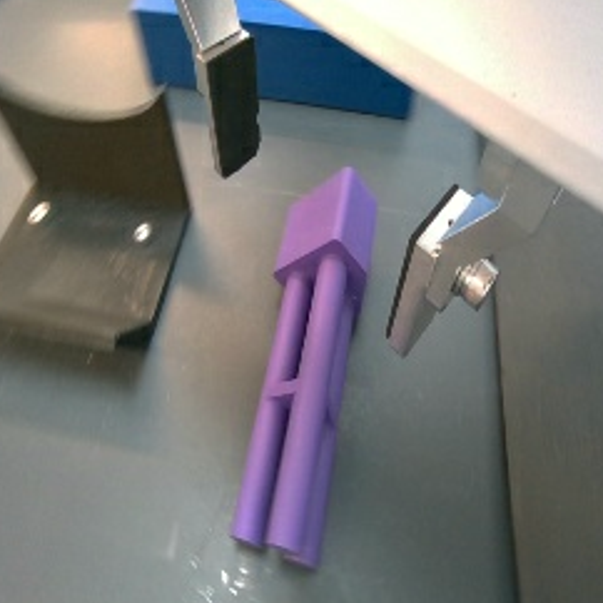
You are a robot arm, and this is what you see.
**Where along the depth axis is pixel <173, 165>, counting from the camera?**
About 24.6 cm from the camera.

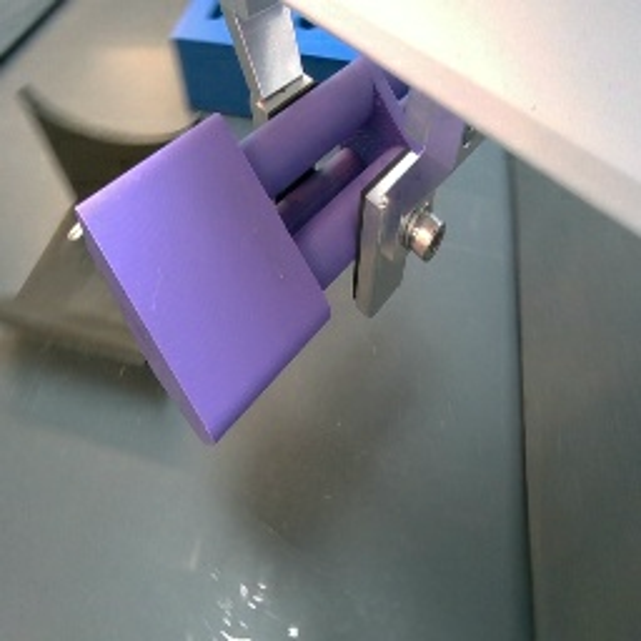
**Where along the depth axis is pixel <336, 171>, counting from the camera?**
About 14.0 cm from the camera.

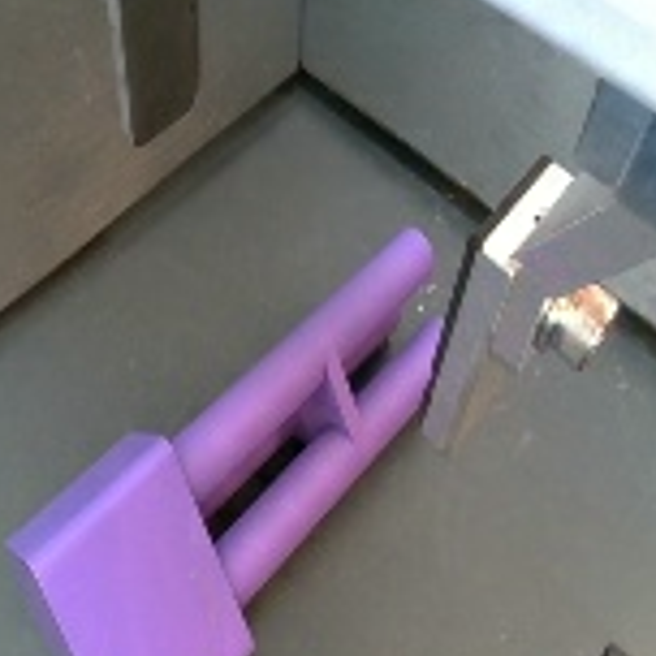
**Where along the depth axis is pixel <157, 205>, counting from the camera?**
About 28.6 cm from the camera.

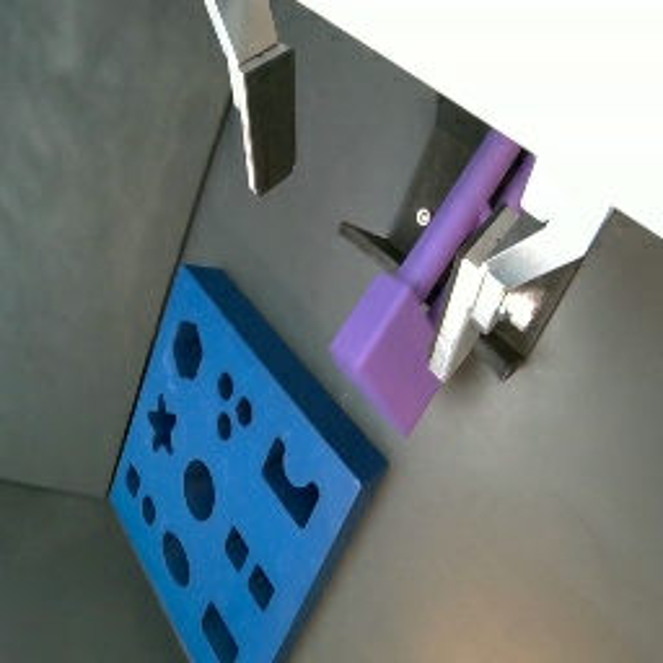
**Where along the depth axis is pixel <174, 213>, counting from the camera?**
About 43.2 cm from the camera.

